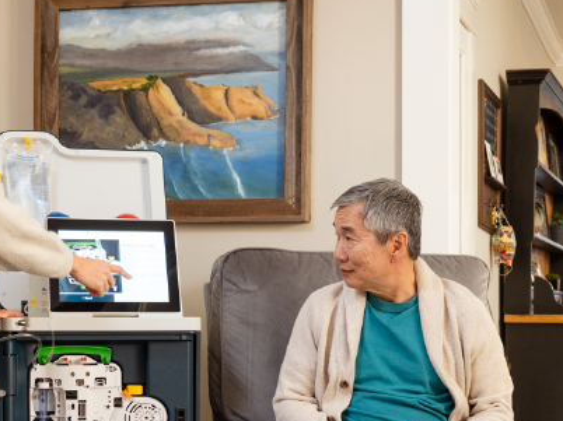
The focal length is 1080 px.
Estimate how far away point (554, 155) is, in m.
5.695
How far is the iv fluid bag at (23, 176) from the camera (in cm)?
265.8
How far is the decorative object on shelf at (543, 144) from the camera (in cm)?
513.7
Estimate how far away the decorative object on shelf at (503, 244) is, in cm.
450.8
